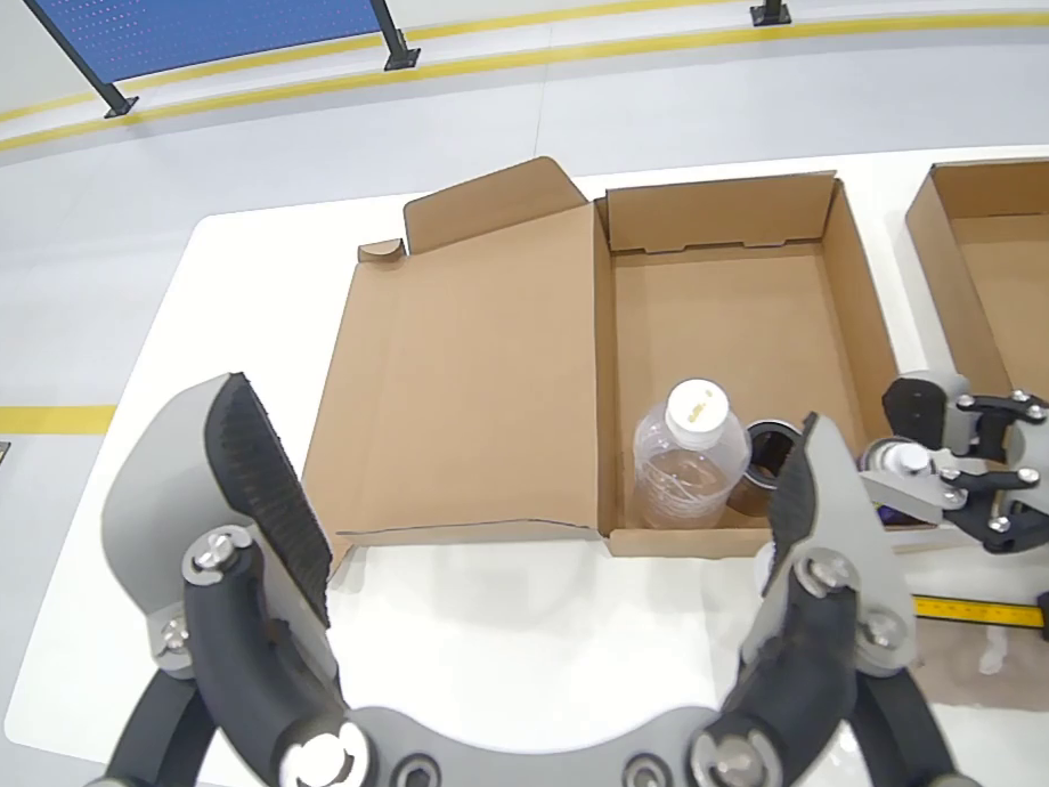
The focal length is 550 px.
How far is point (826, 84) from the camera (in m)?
1.799
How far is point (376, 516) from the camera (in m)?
0.447
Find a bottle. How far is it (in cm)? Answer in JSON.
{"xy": [693, 448], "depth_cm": 28.4}
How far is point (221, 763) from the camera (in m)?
0.400
